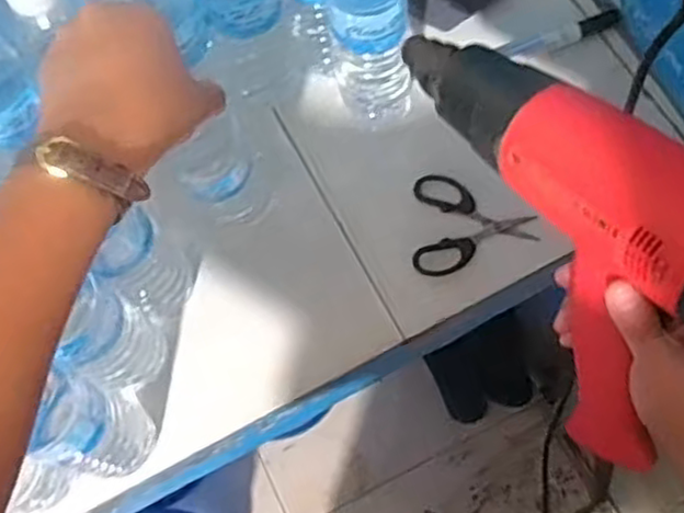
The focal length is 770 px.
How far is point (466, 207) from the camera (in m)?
0.63
